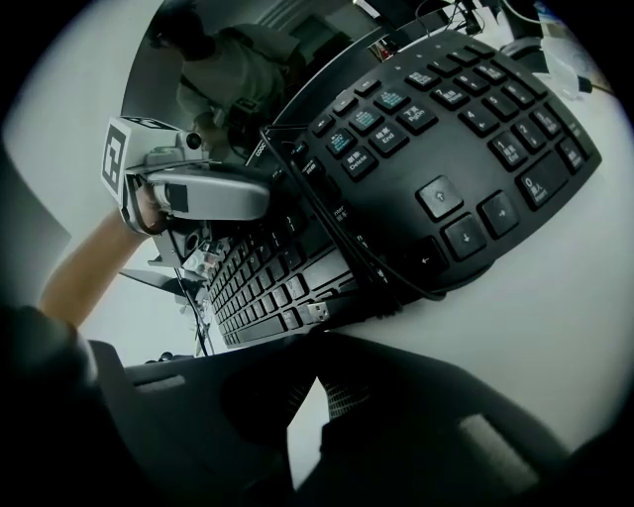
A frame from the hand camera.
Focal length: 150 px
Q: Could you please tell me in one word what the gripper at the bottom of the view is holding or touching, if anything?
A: Keyboard
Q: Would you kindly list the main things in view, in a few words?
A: Keyboard, cable, monitor, person's arm, handheld device, white table
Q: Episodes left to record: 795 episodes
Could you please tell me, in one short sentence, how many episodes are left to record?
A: There are 795 episodes left to record.
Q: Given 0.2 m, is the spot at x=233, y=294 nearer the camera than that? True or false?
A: true
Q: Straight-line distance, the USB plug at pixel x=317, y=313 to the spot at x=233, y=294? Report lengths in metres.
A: 0.109 m
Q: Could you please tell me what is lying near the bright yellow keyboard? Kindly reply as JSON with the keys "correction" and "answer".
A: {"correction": "The keyboard is black, not bright yellow.", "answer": "A black cable with a metal plug is lying on it."}
